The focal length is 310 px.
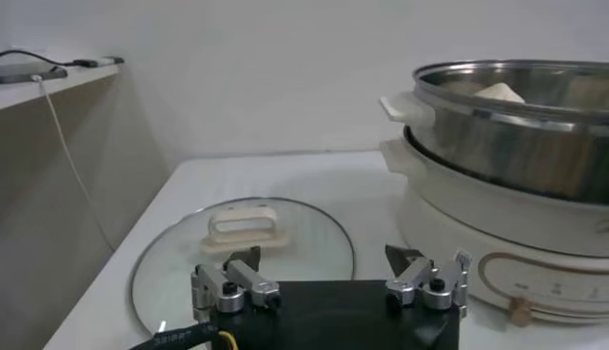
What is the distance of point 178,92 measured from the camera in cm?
65.6

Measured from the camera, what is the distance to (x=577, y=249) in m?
0.263

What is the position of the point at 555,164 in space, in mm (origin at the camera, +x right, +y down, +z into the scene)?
(195, -13, 241)

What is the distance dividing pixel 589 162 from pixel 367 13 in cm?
48.9

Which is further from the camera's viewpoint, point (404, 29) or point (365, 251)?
point (404, 29)

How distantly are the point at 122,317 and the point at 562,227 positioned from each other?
43.4cm

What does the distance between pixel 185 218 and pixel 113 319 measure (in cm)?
18.8

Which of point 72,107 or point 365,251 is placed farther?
point 72,107

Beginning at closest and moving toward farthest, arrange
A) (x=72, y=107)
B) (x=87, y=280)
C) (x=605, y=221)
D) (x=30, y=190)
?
(x=605, y=221)
(x=72, y=107)
(x=30, y=190)
(x=87, y=280)

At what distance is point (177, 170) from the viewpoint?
0.663m

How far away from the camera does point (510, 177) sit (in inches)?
10.35

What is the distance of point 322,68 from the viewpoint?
64.4 cm

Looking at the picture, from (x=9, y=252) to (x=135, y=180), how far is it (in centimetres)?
42.6

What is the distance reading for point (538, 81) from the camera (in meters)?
0.444

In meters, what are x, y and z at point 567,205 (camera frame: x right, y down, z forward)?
(0.207, 0.020, 0.245)

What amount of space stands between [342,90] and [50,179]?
704 mm

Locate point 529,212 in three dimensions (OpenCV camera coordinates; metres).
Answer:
(0.192, 0.028, 0.266)

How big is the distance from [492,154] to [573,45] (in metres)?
0.584

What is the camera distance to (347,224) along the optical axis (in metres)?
0.476

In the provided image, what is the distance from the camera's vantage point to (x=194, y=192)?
57.7cm

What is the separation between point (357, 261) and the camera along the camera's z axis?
1.334ft

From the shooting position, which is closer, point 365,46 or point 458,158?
point 458,158

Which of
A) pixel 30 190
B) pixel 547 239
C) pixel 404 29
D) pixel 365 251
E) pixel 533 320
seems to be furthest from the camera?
pixel 30 190
